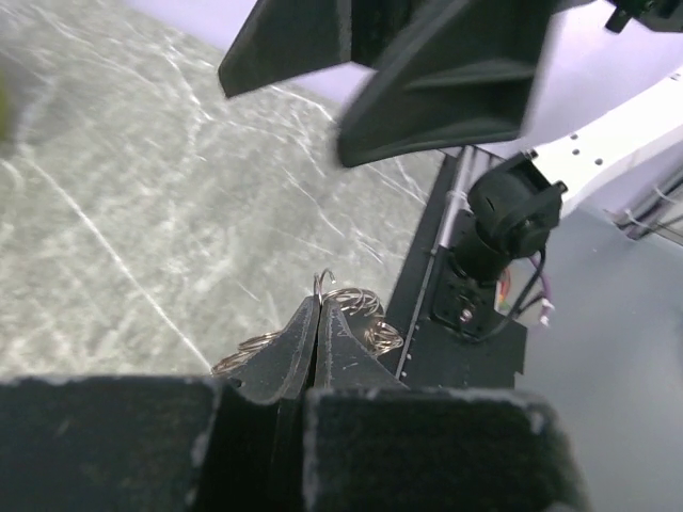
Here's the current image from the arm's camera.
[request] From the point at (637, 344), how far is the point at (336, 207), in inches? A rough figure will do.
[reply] Approx. 16 inches
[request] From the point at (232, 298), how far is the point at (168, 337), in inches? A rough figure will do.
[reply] Approx. 3 inches
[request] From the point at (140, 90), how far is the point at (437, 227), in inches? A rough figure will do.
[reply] Approx. 18 inches
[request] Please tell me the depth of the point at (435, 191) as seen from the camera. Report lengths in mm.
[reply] Approx. 613 millimetres
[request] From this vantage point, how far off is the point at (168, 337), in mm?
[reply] Approx. 362 millimetres
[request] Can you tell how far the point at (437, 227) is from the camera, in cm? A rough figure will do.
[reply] Approx. 56 centimetres
